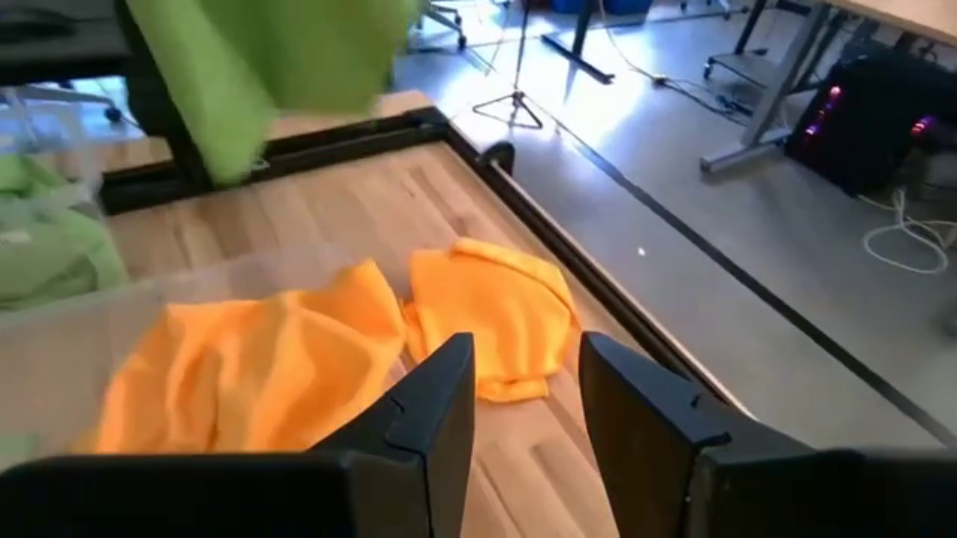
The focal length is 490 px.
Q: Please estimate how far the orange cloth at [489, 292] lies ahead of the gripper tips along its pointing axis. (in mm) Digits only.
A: 390
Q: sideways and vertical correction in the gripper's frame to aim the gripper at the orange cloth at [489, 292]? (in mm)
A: 9 to the left, 154 down
